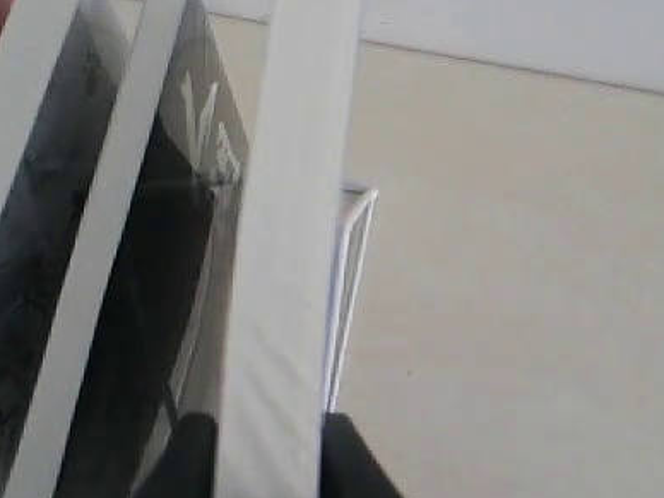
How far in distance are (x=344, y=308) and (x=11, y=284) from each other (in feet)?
0.714

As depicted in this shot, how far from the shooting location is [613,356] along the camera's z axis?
1.299 feet

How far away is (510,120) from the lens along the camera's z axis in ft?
1.440

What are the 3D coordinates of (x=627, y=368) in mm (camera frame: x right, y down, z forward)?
(132, 54, 394)

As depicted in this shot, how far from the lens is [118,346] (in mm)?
206

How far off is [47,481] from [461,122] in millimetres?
313

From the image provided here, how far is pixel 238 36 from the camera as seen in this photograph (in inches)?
18.29

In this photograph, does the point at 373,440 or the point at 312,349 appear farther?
the point at 373,440

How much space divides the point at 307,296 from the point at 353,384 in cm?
30.6

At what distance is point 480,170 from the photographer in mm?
429

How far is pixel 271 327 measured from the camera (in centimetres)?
9.1

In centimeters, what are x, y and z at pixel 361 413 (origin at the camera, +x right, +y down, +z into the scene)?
(1.4, 7.5, 38.8)

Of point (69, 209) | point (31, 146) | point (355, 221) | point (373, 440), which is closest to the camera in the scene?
point (31, 146)

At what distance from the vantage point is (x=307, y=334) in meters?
0.092

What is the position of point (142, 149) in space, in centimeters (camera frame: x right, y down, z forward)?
(-4.6, -2.4, 20.5)

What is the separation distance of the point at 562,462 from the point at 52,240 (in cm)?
25.5

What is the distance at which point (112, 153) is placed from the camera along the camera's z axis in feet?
0.670

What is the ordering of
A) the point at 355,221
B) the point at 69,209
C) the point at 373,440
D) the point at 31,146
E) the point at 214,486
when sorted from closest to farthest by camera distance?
the point at 214,486
the point at 31,146
the point at 69,209
the point at 373,440
the point at 355,221

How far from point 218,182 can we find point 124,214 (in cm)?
8.5

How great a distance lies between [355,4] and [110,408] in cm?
13.7

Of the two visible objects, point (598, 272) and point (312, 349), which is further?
point (598, 272)

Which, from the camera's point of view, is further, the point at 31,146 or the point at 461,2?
the point at 461,2

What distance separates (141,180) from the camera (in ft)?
0.675
